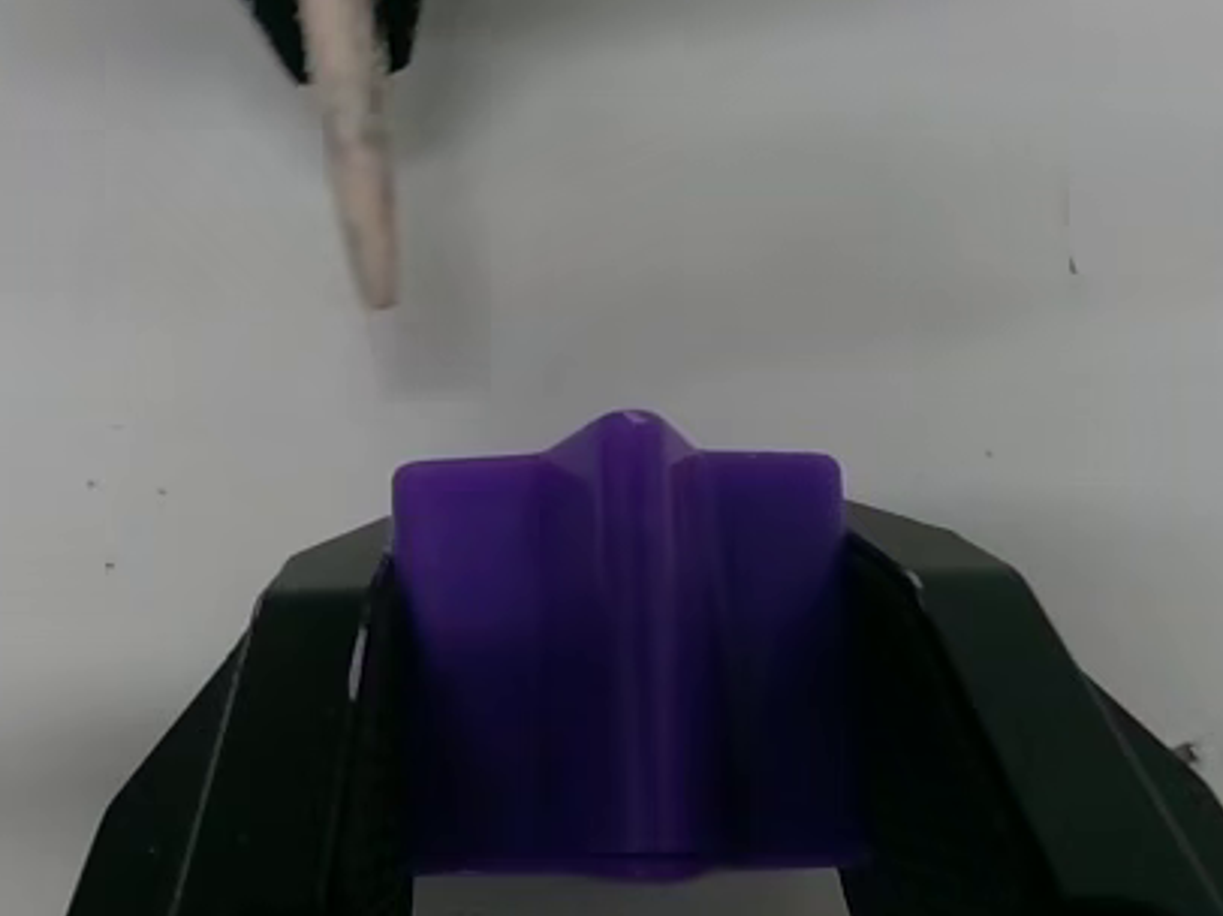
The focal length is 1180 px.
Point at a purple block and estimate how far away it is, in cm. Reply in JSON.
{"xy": [622, 595], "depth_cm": 7.4}
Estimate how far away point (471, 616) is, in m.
0.08
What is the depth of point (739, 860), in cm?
7.5
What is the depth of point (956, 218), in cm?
11.0
